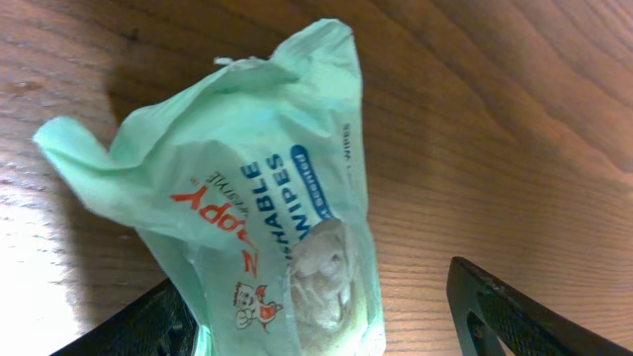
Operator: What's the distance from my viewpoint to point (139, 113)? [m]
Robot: About 0.074 metres from the camera.
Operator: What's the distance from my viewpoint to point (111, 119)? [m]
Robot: About 0.081 metres from the camera.
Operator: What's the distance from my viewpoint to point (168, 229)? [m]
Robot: About 0.072 metres from the camera.
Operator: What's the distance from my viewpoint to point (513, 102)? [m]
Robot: About 0.147 metres from the camera.
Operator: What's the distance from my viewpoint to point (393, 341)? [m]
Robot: About 0.144 metres from the camera.
